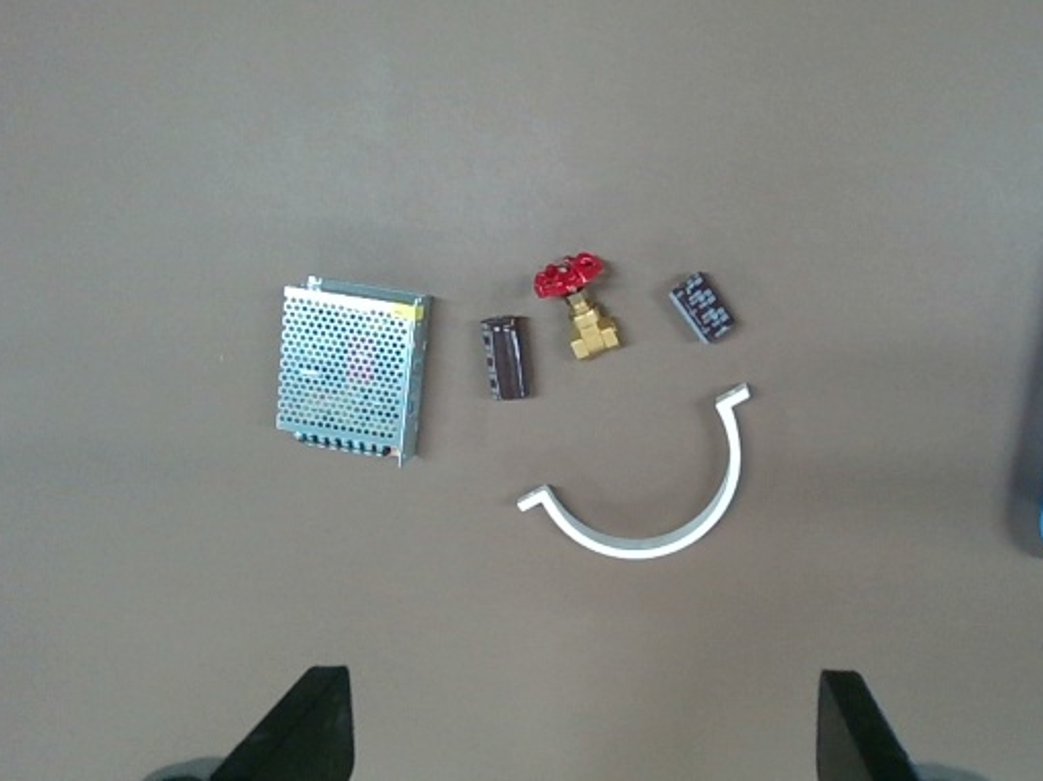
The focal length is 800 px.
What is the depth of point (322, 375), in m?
0.600
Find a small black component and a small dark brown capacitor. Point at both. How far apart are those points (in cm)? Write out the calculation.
Small black component: pixel (704, 309), depth ≈ 58.3 cm
Small dark brown capacitor: pixel (506, 354), depth ≈ 59.8 cm
Difference across the image ≈ 15.1 cm
Depth difference = 59.8 - 58.3 = 1.5 cm
Distance = √(difference across the image² + depth difference²) = √(15.1² + 1.5²) = 15.2 cm
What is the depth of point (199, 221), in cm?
61.3
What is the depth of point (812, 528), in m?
0.635
